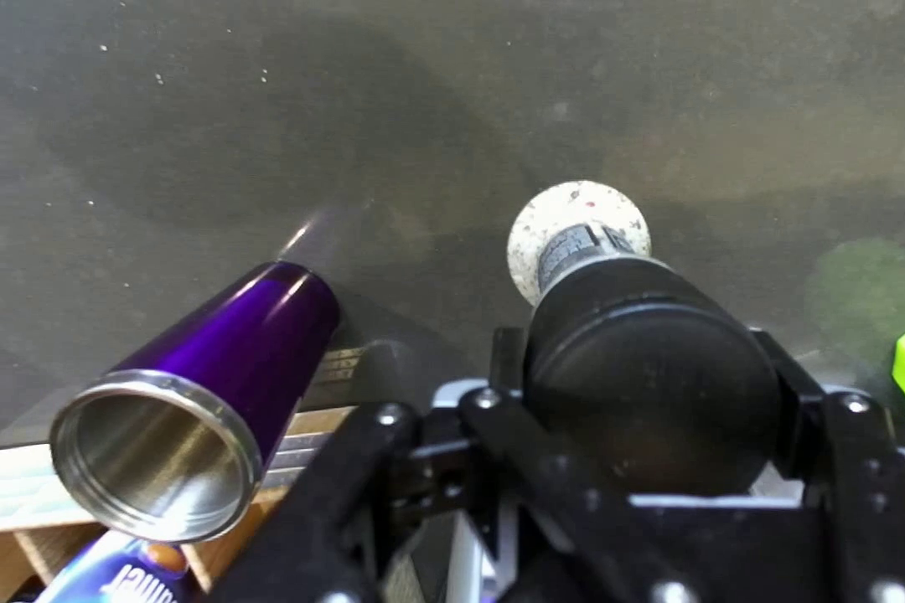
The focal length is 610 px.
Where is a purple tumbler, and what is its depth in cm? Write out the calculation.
Position in the image: (237, 360)
Edge pixels: (87, 512), (337, 323)
Size in the image = sqrt((337 - 87)^2 + (512 - 323)^2) = 313 px
Actual size ≈ 15.9 cm
Depth = focal length * actual size / size in the image = 610 * 15.9 / 313 = 31.0 cm
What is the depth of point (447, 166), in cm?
35.5
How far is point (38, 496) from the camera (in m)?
0.391
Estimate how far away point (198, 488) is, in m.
0.277
